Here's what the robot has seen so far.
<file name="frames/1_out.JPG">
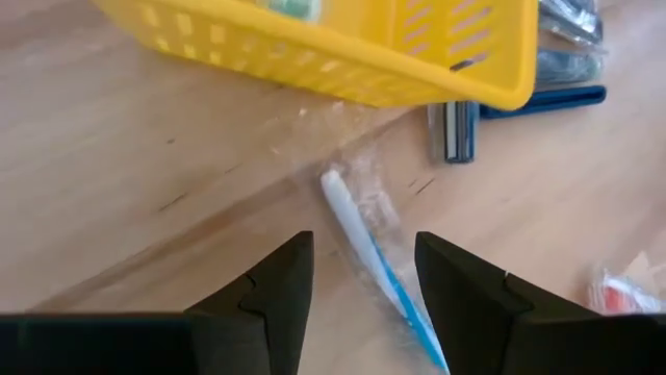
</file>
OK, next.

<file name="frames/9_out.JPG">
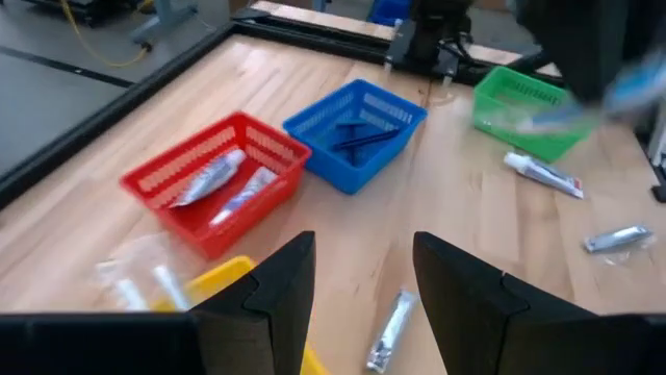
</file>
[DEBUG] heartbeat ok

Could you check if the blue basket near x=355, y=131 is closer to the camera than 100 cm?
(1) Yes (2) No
1

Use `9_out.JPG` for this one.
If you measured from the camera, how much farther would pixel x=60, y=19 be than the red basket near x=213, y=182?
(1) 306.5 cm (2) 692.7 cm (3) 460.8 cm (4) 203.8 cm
4

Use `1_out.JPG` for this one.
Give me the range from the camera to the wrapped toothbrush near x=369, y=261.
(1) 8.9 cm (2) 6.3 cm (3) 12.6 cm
3

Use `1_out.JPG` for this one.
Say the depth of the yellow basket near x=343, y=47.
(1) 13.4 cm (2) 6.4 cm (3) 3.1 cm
2

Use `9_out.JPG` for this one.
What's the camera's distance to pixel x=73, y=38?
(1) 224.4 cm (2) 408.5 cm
1

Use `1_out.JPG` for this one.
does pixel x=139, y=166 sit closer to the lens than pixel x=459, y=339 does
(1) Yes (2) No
2

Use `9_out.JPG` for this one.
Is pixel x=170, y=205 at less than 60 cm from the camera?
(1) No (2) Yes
2

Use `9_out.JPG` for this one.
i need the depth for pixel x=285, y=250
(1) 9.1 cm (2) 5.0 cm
1

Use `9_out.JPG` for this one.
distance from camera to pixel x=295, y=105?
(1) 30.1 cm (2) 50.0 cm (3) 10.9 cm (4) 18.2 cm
2

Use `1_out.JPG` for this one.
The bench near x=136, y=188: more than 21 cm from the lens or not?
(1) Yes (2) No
2

